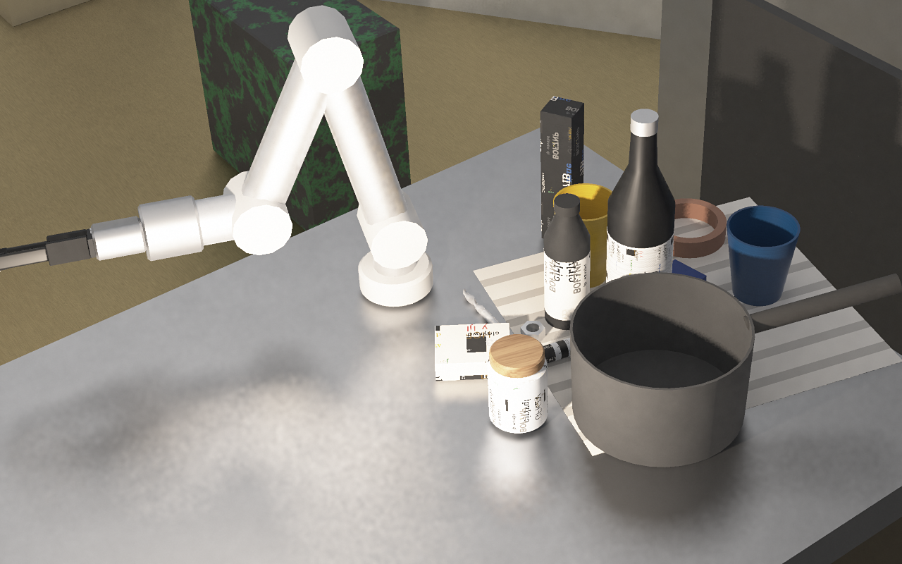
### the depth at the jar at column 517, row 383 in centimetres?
About 172 cm.

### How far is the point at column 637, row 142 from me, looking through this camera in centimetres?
About 172 cm.

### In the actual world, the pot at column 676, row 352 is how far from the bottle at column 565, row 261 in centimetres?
About 17 cm.

